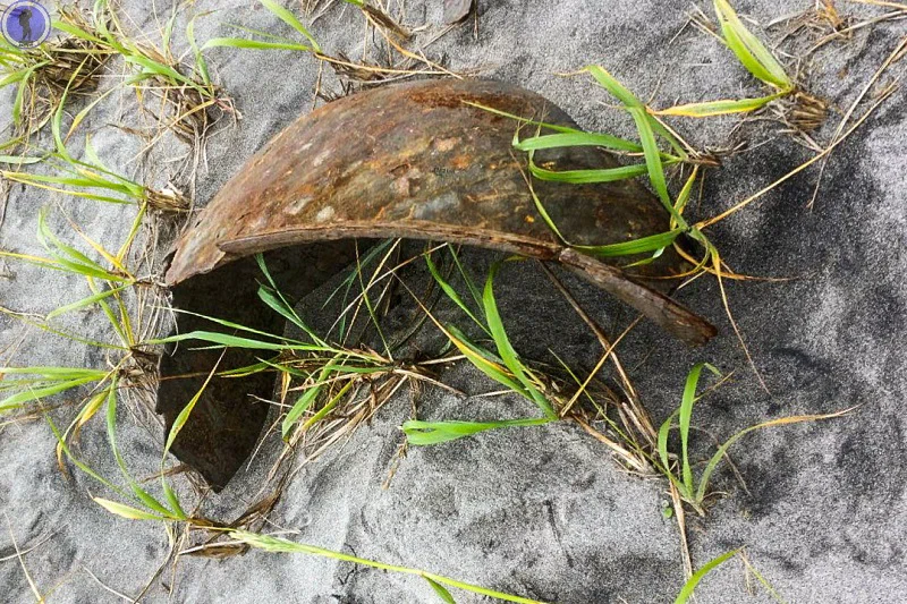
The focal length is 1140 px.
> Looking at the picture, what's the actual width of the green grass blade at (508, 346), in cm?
0.9cm
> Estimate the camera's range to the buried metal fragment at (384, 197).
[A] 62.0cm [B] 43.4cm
A
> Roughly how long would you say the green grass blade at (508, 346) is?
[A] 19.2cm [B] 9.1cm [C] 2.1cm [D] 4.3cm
B
